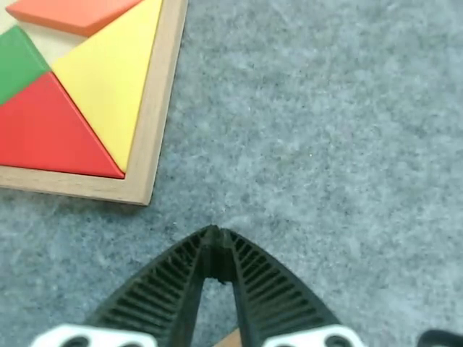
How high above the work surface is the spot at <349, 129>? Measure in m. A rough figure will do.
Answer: 0.00
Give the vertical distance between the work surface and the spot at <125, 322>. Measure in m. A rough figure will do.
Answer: 0.06
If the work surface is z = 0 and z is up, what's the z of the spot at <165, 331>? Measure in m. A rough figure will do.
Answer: 0.06
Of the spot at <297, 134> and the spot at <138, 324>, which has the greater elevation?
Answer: spot at <138, 324>
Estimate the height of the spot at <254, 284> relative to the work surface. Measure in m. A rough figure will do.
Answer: 0.04
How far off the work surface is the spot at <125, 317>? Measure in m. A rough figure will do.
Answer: 0.06
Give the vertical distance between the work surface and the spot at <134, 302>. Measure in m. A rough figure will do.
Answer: 0.06
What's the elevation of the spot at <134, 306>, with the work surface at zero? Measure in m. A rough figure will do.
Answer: 0.06
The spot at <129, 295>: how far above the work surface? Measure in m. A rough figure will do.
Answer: 0.05
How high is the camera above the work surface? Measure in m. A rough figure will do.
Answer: 0.14
